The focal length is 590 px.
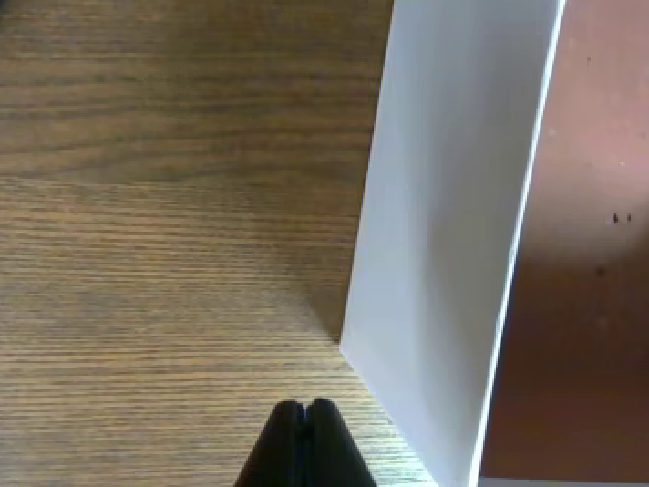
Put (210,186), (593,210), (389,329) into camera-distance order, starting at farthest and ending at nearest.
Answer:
(593,210)
(210,186)
(389,329)

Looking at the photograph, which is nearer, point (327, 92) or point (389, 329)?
point (389, 329)

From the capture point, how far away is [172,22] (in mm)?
174

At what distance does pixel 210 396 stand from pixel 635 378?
162 mm

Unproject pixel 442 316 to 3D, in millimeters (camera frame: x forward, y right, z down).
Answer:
(133, 26, 16)

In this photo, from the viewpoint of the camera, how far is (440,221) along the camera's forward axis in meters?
0.14

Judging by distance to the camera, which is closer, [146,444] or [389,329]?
[389,329]

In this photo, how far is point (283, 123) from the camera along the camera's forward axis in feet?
0.61

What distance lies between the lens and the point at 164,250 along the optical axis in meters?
0.19

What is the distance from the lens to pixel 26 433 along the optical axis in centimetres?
18.6

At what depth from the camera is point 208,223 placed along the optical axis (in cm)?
18.7

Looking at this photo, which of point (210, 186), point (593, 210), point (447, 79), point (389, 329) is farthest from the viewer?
point (593, 210)

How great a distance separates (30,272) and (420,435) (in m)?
0.12

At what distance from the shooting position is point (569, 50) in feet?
0.67

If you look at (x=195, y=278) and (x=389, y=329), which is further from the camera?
(x=195, y=278)

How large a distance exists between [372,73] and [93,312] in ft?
0.38

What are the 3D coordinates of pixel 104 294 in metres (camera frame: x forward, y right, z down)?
(0.184, -0.069, 0.016)

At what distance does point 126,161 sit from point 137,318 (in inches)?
1.95

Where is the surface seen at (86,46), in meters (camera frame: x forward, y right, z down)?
(0.170, -0.070, -0.058)

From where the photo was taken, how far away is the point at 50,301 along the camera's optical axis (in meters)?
0.18

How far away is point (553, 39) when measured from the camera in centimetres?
10.3

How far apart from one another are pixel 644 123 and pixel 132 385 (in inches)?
7.92

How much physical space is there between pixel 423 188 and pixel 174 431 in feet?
0.38
